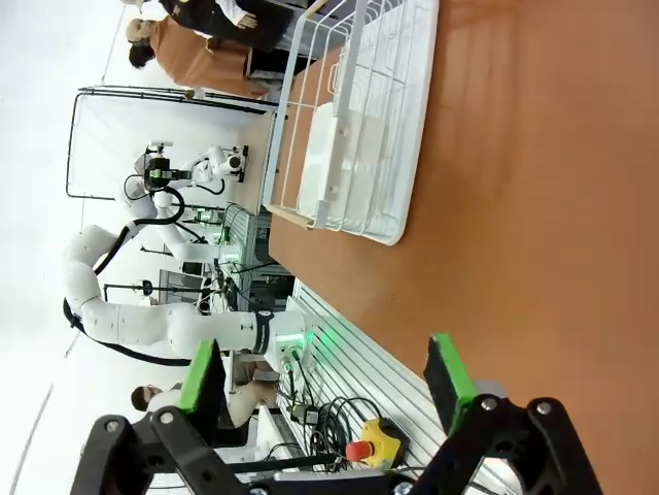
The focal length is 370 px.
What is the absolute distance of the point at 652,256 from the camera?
0.728ft

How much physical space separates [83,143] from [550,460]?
162.57 inches

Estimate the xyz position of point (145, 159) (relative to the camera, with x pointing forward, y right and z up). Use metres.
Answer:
(1.048, -0.578, 0.297)

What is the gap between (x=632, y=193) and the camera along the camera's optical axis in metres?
0.242

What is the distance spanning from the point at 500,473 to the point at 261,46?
2.210m

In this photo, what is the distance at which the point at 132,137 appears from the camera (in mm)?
3274

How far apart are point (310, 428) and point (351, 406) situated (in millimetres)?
267

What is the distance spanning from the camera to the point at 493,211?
15.79 inches

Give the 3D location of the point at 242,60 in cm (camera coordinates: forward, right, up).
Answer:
(220.7, -58.1, 128.7)

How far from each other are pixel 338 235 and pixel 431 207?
300 mm

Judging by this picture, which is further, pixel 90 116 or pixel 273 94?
pixel 90 116

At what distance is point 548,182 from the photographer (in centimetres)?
33.2

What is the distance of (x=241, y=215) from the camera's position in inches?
91.48

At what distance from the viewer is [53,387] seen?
307.1 centimetres

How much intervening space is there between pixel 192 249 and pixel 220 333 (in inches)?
48.02

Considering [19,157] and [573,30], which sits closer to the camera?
[573,30]

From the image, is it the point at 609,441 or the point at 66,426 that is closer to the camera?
the point at 609,441

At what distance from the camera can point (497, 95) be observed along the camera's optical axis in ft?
1.308

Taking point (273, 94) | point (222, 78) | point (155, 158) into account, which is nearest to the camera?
point (155, 158)

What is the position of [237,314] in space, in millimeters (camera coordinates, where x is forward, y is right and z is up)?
(1043, -266, -171)

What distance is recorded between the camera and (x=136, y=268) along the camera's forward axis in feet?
11.118

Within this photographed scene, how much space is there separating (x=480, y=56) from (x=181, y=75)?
223.9 cm

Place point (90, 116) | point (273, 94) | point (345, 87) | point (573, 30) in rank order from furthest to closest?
point (90, 116) → point (273, 94) → point (345, 87) → point (573, 30)
